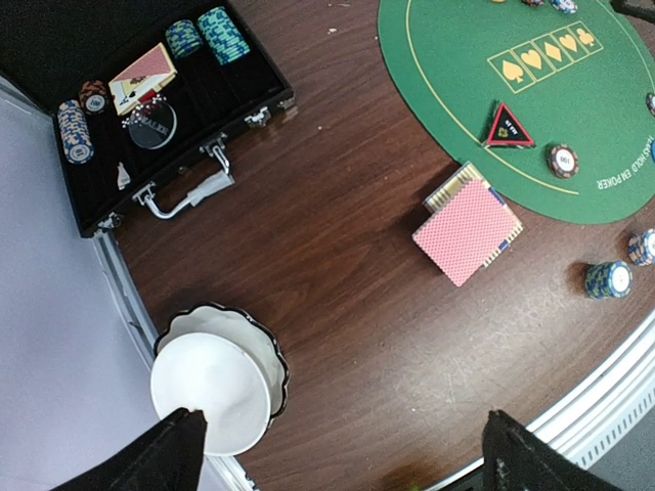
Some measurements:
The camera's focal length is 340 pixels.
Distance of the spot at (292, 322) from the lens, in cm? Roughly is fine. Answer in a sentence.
Looking through the camera, the spot at (292, 322) is about 35 cm away.

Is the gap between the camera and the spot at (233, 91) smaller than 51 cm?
Yes

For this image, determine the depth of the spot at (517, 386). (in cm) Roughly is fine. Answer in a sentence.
Seen from the camera, the spot at (517, 386) lies at a depth of 33 cm.

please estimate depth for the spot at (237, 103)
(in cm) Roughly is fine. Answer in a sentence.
Measured from the camera, the spot at (237, 103) is 35 cm away.

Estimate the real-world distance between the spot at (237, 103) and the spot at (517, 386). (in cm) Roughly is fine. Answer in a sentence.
The spot at (237, 103) and the spot at (517, 386) are 44 cm apart.

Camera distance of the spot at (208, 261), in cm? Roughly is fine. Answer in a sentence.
The z-distance from the camera to the spot at (208, 261) is 35 cm.

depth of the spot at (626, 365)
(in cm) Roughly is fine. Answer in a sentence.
Seen from the camera, the spot at (626, 365) lies at a depth of 32 cm.

